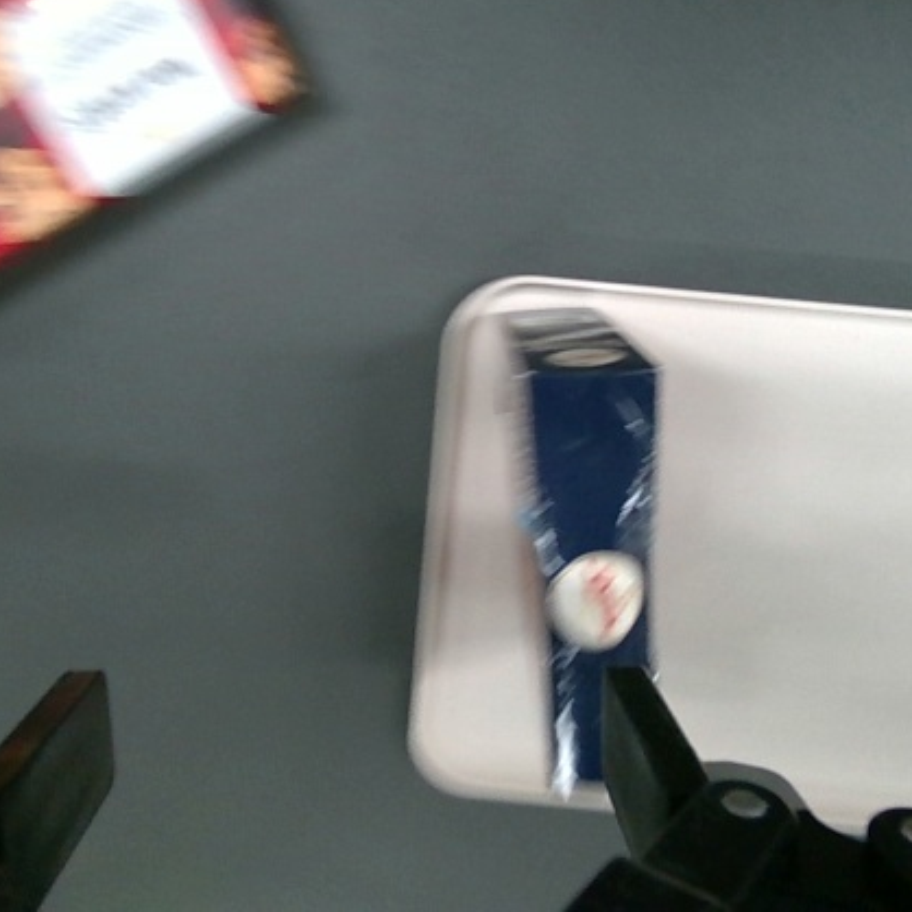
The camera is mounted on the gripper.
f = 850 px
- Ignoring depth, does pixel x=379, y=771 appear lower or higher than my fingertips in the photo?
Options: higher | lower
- lower
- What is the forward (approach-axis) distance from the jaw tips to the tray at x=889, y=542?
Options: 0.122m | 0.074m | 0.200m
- 0.200m
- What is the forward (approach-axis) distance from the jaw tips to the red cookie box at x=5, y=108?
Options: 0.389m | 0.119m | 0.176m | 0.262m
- 0.176m
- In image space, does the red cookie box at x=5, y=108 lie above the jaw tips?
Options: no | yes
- yes
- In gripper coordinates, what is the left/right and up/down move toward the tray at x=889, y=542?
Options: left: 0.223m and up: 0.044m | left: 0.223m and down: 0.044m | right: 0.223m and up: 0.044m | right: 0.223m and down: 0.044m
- right: 0.223m and down: 0.044m
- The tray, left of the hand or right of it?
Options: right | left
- right
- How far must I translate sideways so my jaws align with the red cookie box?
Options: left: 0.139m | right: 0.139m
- left: 0.139m
